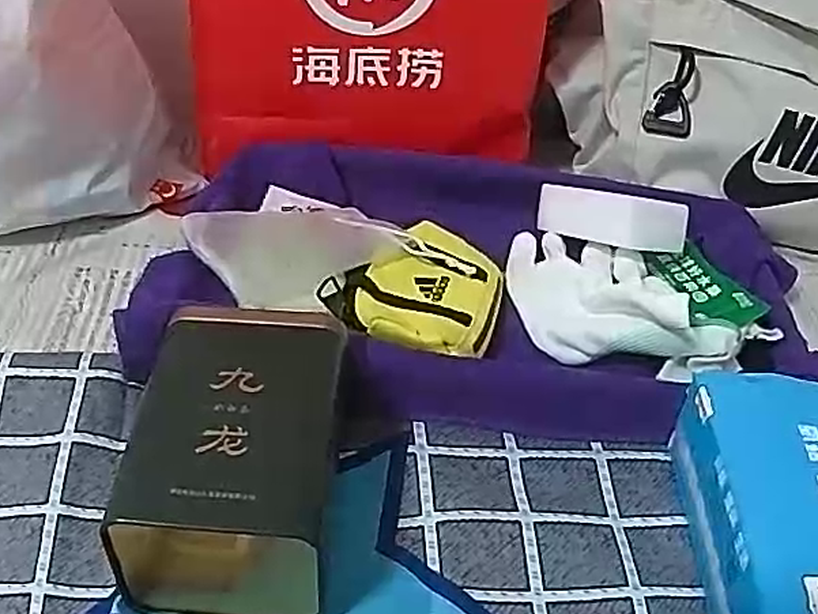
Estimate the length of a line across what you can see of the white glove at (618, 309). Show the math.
Real size ≈ 13.1 cm
Endpoints: (507, 290), (738, 331)
Apparent size = √((738 - 507)² + (331 - 290)²) = 235 px
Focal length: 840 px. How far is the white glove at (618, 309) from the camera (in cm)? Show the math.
Depth = focal length × real size / apparent size = 840 × 13.1 / 235 = 46.8 cm
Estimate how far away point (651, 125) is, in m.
0.526
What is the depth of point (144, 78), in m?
0.483
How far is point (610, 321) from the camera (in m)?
0.423
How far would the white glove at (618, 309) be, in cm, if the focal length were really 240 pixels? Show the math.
Depth = focal length × real size / apparent size = 240 × 13.1 / 235 = 13.4 cm
